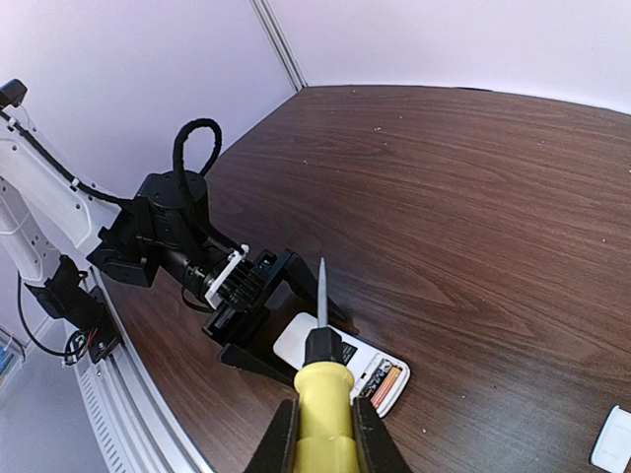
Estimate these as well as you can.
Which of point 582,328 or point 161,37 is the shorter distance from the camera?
Point 582,328.
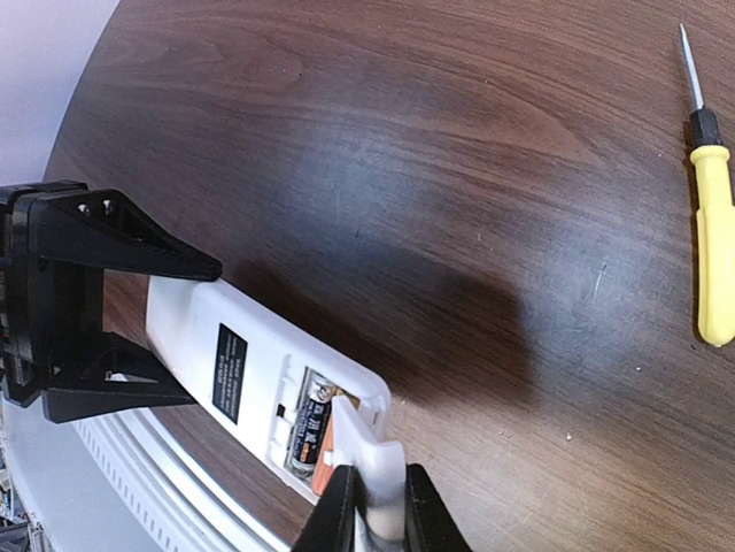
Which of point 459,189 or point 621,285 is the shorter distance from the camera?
Point 621,285.
